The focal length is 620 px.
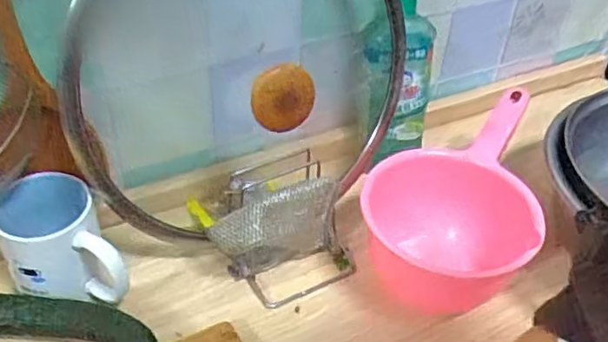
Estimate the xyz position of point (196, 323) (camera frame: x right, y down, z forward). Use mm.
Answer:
(-94, 134, 546)

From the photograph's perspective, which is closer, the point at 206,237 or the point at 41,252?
the point at 41,252

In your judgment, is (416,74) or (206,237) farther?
(416,74)

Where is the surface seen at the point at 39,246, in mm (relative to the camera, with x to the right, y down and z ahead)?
(-214, 61, 501)

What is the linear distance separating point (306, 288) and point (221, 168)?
16.6cm

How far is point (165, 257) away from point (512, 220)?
33.7cm

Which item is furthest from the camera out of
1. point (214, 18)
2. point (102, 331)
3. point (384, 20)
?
point (384, 20)

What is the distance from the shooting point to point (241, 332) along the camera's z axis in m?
0.54

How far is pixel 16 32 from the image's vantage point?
468 mm

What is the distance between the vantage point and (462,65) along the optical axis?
0.77m

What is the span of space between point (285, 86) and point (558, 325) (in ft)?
0.92

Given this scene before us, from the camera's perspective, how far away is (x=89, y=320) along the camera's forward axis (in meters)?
0.50

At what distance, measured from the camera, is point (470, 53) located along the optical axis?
0.76m

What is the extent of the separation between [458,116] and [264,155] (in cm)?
26.7

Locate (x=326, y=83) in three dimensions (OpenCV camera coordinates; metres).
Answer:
(0.023, -0.092, 0.652)

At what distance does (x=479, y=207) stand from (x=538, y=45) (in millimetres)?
336

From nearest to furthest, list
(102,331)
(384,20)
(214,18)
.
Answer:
(102,331) → (214,18) → (384,20)

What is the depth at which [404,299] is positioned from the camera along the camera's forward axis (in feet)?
1.93

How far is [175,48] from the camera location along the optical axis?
564 mm

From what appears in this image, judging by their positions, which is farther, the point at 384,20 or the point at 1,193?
the point at 384,20

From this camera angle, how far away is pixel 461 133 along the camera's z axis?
0.79 metres

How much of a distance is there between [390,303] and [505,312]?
0.10m

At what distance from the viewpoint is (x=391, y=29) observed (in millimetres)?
630
